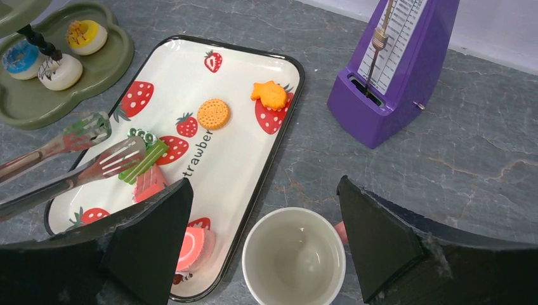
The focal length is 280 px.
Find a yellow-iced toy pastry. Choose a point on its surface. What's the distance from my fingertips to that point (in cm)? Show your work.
Where the fingertips would meet: pixel (264, 184), depth ≈ 15.0 cm
Yellow-iced toy pastry: pixel (89, 36), depth ≈ 47.3 cm
Forward = object depth − fingertip depth = 47.3 − 15.0 = 32.3 cm
Right of the fingertips ≈ -30.9 cm
Down from the fingertips ≈ -22.0 cm
Total distance = √(forward² + right² + down²) = √(32.3² + (-30.9)² + (-22.0)²) = 49.8 cm
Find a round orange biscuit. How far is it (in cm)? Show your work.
Pixel: (212, 113)
Edge pixels: (196, 114), (230, 114)
Size in the image = 230 − 196 = 34 px
Real size ≈ 5.1 cm
Distance = focal length × real size ÷ size in the image = 280 × 5.1 ÷ 34 = 42.0 cm
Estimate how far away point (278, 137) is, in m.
0.360
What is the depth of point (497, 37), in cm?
38.1
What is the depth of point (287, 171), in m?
0.355
